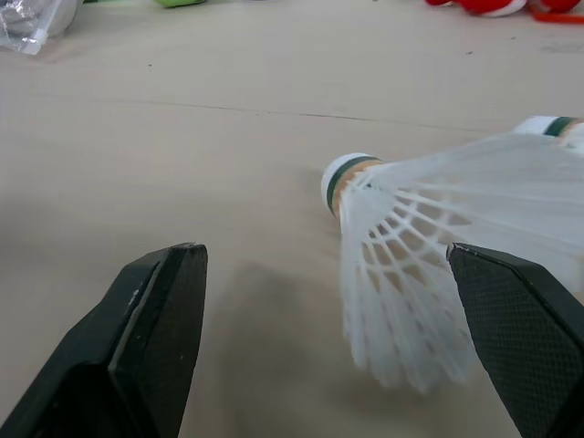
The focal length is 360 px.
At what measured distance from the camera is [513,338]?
0.236 ft

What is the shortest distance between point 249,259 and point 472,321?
73 millimetres

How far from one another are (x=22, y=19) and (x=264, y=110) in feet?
1.02

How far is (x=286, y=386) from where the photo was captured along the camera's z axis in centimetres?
9.1

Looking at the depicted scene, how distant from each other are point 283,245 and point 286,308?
0.093ft

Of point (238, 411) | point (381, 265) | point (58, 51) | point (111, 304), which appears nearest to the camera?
point (111, 304)

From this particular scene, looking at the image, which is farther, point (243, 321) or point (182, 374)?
point (243, 321)

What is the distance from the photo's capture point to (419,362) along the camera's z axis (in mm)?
95

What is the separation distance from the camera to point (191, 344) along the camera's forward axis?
0.264 ft

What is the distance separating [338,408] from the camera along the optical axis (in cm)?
8.8

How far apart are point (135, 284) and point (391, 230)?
8.5 cm

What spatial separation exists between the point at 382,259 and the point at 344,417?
0.05 metres

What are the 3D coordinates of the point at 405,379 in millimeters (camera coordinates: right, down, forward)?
(29, 41, 93)

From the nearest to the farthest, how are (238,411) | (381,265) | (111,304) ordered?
(111,304) < (238,411) < (381,265)

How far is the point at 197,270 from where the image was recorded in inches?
3.47

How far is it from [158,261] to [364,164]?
8.9cm

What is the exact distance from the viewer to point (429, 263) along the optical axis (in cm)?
11.6

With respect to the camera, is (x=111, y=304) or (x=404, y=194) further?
(x=404, y=194)

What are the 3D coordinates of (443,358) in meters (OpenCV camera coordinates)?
(0.040, 0.037, 0.095)

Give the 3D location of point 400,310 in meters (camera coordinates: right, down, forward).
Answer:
(0.031, 0.026, 0.105)

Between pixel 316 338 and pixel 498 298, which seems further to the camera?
pixel 316 338

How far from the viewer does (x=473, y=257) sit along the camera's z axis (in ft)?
0.29

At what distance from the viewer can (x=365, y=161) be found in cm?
13.9
